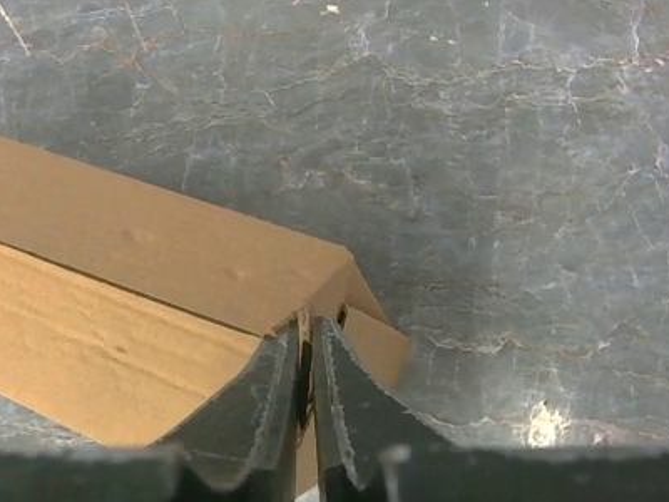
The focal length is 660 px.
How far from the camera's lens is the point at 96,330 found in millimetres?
180

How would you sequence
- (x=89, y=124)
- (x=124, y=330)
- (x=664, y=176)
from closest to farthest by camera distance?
(x=124, y=330), (x=664, y=176), (x=89, y=124)

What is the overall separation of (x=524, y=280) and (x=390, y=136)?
107 millimetres

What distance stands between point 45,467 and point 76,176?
0.19 m

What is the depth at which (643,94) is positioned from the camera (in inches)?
13.47

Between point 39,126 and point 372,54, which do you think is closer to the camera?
point 372,54

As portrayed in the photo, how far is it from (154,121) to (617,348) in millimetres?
293

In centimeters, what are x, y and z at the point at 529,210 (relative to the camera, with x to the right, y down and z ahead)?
(10.2, -2.2, 34.6)

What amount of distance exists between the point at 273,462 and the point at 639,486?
0.05 meters

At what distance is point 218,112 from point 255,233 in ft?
0.74

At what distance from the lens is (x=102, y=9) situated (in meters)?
0.42

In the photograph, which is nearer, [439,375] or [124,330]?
[124,330]

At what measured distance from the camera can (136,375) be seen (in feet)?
0.59

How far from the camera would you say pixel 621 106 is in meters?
0.34

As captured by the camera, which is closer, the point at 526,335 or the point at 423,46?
the point at 526,335

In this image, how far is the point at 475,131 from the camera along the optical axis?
1.175 ft

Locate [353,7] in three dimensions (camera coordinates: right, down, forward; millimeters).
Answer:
(11, -144, 384)

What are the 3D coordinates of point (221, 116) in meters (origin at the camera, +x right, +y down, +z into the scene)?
(-0.068, -0.082, 0.393)

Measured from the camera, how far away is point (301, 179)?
1.231ft

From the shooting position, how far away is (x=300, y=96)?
1.257ft

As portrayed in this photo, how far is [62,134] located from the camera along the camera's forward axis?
41.5 centimetres

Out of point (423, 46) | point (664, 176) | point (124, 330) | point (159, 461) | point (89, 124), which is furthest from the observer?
point (89, 124)

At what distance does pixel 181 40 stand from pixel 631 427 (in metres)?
0.34
